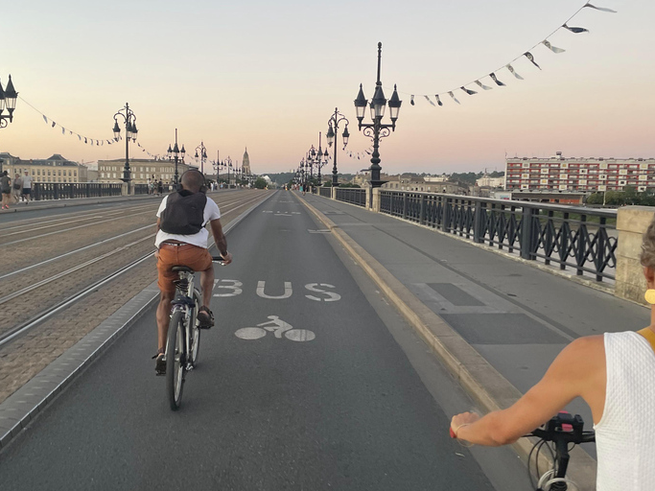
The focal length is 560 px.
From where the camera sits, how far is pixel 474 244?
44.9 ft

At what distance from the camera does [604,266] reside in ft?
27.3

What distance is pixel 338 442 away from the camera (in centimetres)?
351

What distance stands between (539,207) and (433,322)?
4904 mm

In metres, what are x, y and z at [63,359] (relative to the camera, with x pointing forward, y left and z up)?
(4.75, 2.27, -0.98)

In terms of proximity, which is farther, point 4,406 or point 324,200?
point 324,200

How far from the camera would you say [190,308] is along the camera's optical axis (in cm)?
427

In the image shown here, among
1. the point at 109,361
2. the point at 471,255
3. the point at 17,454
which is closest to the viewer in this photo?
the point at 17,454

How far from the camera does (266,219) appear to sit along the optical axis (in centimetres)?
2489

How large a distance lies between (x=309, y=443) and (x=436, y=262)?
25.6 ft

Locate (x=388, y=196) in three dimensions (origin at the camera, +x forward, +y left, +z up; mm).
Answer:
(26437, -2884, 2325)

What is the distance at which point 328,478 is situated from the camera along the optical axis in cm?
307

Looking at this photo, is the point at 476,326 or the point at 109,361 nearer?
the point at 109,361

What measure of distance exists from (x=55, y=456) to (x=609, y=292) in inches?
288

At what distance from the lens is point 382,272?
9.46 m

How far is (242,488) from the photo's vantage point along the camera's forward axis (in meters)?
2.93

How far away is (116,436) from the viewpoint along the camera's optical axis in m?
3.47

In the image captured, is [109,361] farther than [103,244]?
No

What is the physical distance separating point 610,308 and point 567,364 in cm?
635

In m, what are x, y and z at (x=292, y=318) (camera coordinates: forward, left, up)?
(6.67, 0.42, -0.88)

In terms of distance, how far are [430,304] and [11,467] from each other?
204 inches

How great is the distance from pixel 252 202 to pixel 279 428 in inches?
1632

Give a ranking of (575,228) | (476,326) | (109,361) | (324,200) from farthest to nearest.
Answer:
(324,200) > (575,228) > (476,326) > (109,361)
